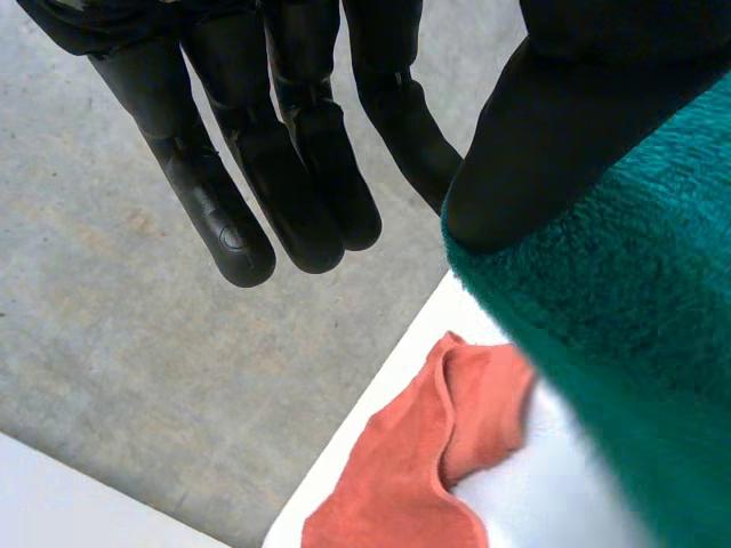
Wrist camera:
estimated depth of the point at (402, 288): 28.1in
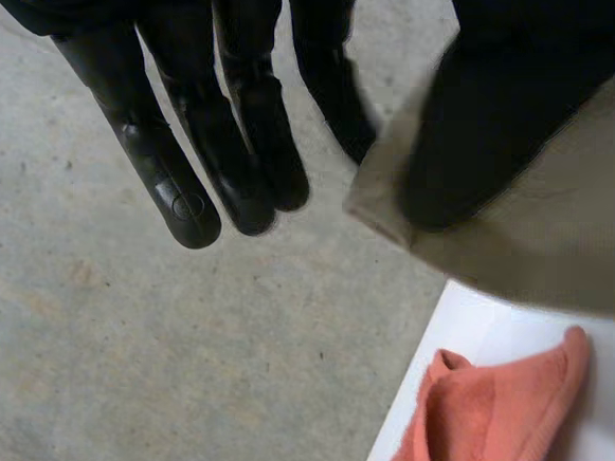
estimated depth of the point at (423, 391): 11.5in
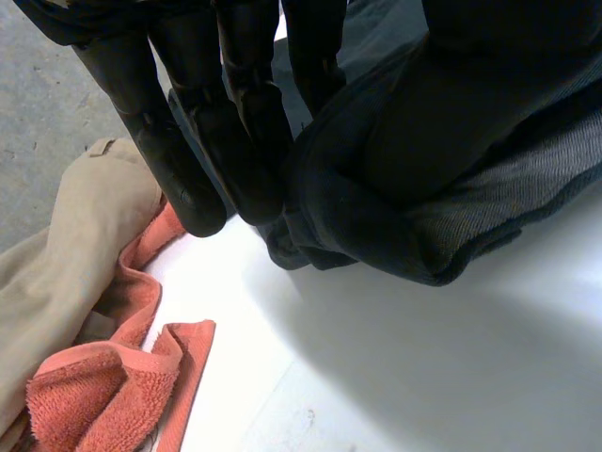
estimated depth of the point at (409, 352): 5.6in
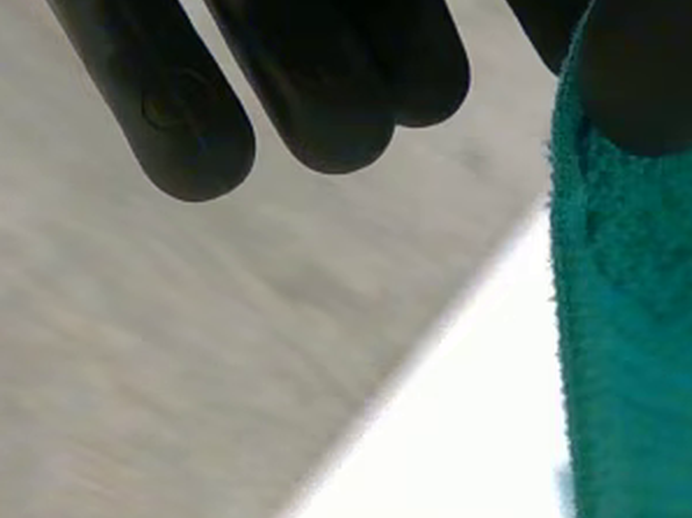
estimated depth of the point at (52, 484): 25.5in
